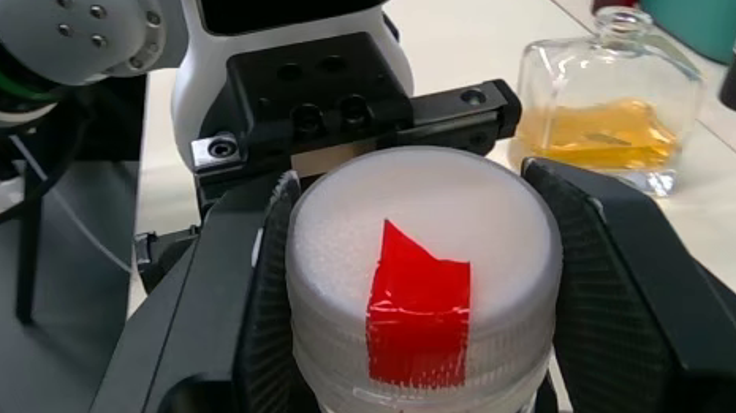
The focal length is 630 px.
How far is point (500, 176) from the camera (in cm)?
8.8
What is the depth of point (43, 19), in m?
0.21
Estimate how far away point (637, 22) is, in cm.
35.2
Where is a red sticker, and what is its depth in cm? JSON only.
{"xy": [415, 322], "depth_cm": 6.9}
